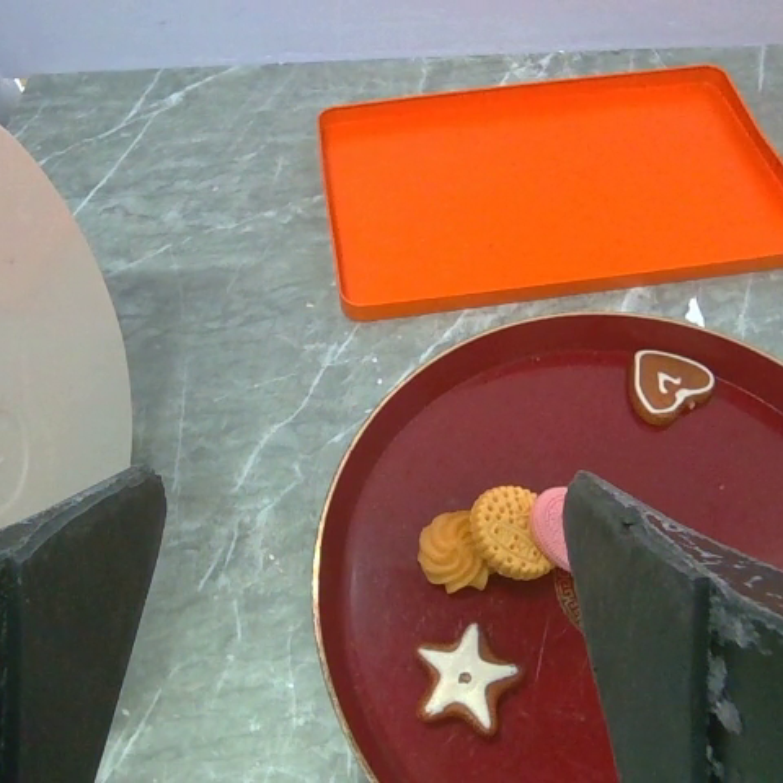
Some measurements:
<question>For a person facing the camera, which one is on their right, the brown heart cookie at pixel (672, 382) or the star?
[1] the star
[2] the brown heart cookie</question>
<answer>[1] the star</answer>
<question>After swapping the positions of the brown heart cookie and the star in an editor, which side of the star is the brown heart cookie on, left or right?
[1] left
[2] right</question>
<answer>[1] left</answer>
